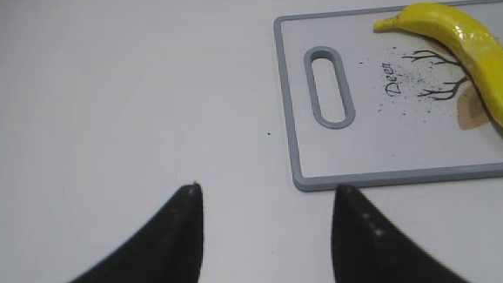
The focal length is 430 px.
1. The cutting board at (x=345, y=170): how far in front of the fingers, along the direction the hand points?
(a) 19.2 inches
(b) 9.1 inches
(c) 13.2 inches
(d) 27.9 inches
b
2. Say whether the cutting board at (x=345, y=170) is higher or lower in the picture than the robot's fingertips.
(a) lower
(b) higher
b
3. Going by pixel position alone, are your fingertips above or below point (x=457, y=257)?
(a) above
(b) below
a
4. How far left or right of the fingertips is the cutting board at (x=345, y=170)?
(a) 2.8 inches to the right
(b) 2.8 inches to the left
a
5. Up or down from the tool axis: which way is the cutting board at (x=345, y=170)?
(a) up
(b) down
b
